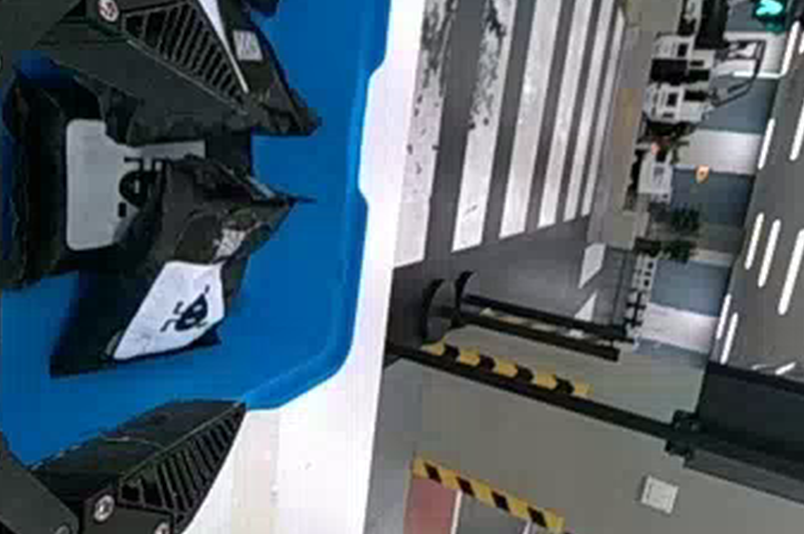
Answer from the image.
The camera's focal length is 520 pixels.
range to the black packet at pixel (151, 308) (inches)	9.4
